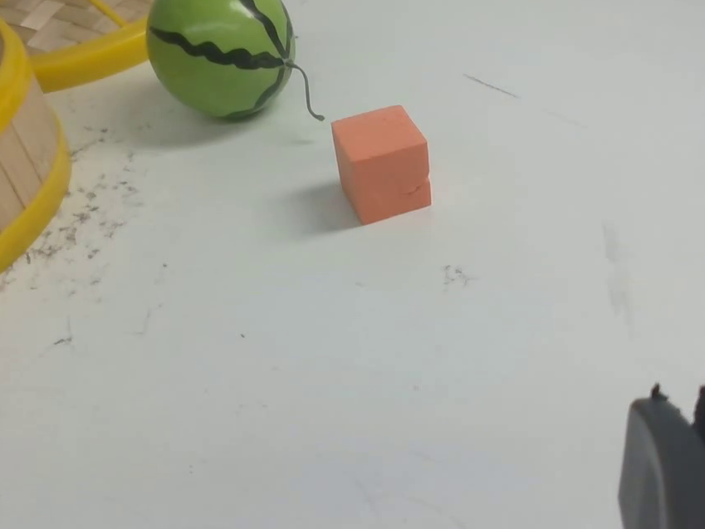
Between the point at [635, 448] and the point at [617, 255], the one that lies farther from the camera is the point at [617, 255].
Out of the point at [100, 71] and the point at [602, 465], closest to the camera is the point at [602, 465].
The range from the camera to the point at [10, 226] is 352 mm.
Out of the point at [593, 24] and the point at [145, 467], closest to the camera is the point at [145, 467].
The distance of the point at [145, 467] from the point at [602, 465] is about 154 mm.
